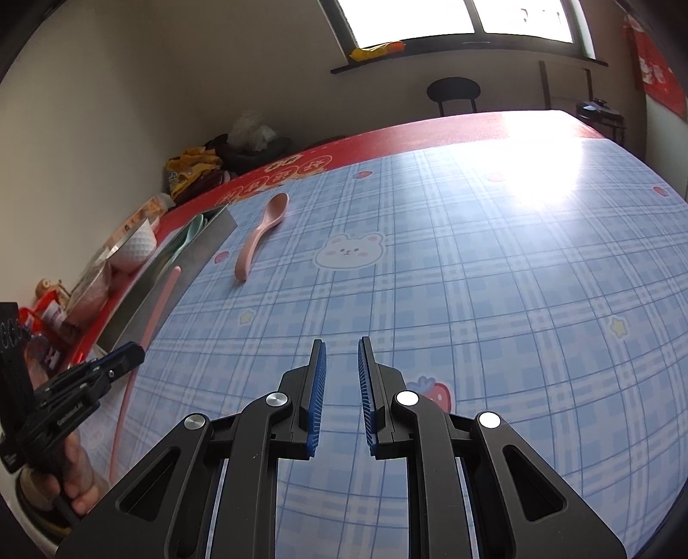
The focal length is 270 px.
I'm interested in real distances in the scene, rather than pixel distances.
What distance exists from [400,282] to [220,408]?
0.16m

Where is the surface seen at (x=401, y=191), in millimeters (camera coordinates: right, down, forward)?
(70, -105, 281)

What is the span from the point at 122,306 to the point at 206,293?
15.2 centimetres

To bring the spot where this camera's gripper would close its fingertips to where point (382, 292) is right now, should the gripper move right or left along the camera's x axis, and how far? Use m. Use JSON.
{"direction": "right", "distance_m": 0.029}

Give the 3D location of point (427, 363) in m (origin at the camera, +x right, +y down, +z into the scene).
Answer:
(0.049, 0.044, 0.139)

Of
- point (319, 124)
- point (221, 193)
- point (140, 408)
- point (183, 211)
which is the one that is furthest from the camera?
point (319, 124)

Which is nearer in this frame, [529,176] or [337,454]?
[337,454]

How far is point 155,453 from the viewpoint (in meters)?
0.05

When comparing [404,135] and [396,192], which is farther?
[404,135]

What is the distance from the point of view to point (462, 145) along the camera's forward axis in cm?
32.5

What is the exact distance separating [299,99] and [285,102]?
7.4cm

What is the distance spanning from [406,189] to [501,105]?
1.19 meters

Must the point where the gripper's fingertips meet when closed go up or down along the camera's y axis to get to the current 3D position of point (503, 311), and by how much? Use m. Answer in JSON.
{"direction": "up", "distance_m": 0.020}

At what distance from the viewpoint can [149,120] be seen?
2.654ft

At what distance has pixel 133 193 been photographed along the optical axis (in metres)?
0.79

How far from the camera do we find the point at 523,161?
24.7 centimetres

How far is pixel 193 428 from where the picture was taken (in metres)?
0.06

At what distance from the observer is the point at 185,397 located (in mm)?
180

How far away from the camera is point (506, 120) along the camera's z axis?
0.37 meters

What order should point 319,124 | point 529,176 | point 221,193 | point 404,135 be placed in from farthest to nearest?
point 319,124 > point 221,193 > point 404,135 > point 529,176

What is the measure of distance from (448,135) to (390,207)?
0.803 ft

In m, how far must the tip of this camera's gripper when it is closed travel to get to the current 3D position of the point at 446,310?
0.07

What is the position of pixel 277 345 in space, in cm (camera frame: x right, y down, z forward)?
(-4.5, 4.4, 18.7)

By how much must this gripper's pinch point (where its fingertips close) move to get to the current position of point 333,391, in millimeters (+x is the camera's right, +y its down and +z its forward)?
(-4, 25, 18)

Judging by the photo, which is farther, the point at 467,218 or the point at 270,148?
the point at 270,148

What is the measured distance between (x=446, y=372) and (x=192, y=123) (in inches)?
61.31

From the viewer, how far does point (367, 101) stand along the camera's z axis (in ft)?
3.35
